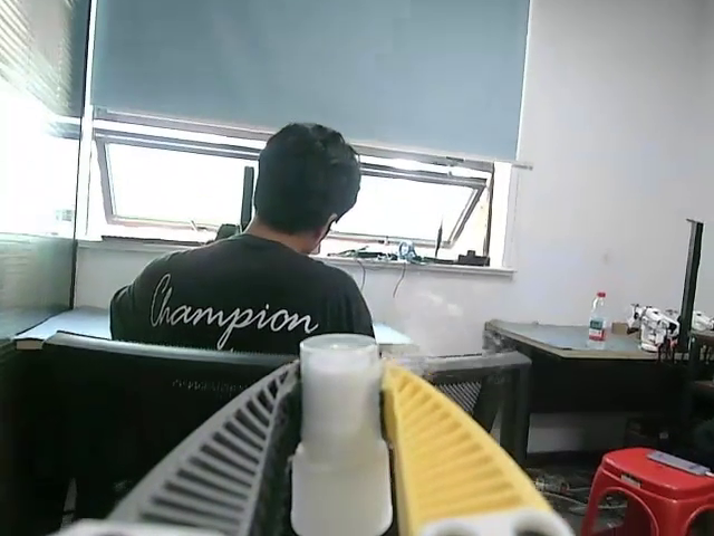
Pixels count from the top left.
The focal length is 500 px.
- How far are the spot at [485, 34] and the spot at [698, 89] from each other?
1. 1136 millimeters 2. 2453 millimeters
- 1
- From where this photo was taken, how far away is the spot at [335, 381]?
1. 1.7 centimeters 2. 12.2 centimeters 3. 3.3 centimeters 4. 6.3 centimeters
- 2
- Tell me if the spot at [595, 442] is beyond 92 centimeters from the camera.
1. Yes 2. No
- 1
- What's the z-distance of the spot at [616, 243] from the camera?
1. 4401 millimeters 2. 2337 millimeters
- 2
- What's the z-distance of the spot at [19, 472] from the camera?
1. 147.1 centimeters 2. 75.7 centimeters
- 1
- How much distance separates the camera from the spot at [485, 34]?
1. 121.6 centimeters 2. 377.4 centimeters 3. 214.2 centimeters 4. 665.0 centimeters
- 3
